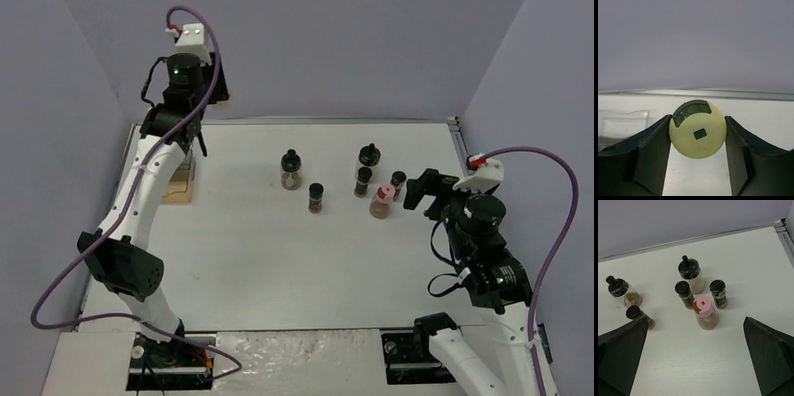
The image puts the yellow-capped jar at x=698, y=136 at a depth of thirteen centimetres.
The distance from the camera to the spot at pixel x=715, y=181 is forty-six centimetres.
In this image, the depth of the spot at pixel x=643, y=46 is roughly forty-three centimetres.
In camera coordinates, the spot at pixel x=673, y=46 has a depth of forty-three centimetres.
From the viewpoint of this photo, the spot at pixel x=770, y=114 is fifty-eight centimetres away.
